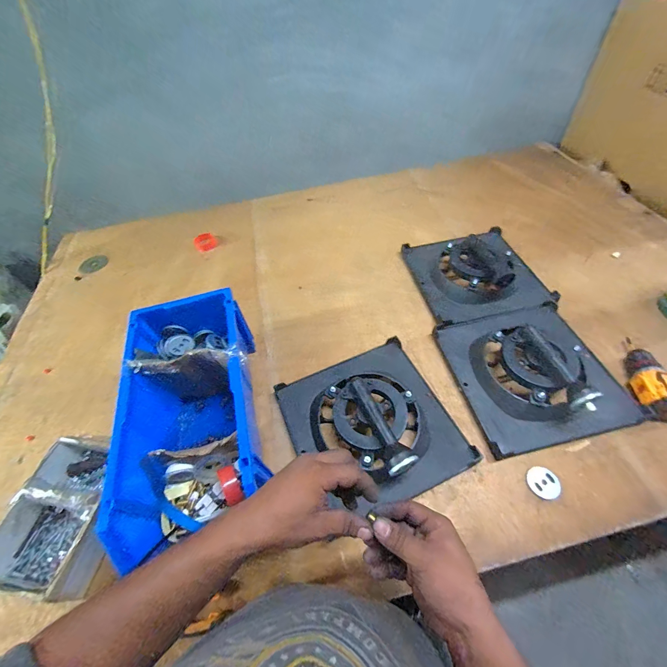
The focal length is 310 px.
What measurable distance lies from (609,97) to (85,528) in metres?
1.77

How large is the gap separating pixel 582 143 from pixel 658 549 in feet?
4.88

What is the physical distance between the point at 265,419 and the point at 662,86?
57.93 inches

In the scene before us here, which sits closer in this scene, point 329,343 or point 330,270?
point 329,343

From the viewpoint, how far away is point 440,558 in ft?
0.94

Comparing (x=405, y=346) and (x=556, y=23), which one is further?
(x=556, y=23)

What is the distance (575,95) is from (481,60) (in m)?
0.38

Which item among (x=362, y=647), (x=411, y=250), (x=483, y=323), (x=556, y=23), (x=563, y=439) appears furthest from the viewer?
(x=556, y=23)

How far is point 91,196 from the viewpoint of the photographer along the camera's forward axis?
2.864ft

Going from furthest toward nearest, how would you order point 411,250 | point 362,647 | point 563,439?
point 411,250 → point 563,439 → point 362,647

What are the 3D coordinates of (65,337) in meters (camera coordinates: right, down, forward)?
(-0.651, 0.009, 0.756)

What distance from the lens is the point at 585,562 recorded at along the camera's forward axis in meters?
1.08

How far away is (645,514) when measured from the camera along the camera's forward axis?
49.6 cm

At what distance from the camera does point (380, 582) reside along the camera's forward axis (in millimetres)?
460

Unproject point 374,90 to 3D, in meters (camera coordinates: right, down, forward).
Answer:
(0.139, -0.819, 1.052)

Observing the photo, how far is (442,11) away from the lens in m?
0.97

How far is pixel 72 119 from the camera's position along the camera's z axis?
2.411 feet

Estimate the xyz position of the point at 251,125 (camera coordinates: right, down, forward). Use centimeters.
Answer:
(-24.9, -63.3, 94.7)

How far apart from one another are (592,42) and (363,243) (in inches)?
42.44

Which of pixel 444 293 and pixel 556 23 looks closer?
pixel 444 293

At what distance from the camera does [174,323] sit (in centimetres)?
61.9

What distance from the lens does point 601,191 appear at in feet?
3.29

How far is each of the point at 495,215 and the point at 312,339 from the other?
2.436 ft
